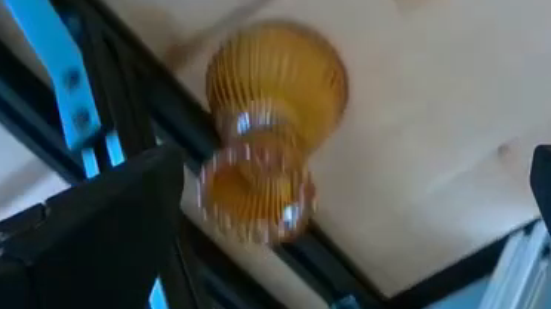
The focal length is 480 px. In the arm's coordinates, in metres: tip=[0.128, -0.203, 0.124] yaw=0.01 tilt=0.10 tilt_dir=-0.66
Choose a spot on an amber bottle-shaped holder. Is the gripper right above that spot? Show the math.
Amber bottle-shaped holder: at (276, 76)
Spot straight below the gripper: (311, 16)
Error right in the image ≈ -0.018 m
Error up in the image ≈ -0.023 m
Image right, in the arm's axes = (cos(yaw), sin(yaw)) = (cos(0.01), sin(0.01)) = (1.000, 0.010)
Image up, in the arm's axes = (-sin(yaw), cos(yaw)) = (-0.010, 1.000)
Move = error right · image right + error up · image up = -0.018 · (1.000, 0.010) + (-0.023) · (-0.010, 1.000) = (-0.018, -0.023) m
Goal = tip + move = (0.128, -0.203) + (-0.018, -0.023) = (0.110, -0.226) m
Length of the move = √((-0.018)² + (-0.023)²) = 0.029 m
Lined up (within 0.02 m)? 0.029 ≥ 0.02, so no
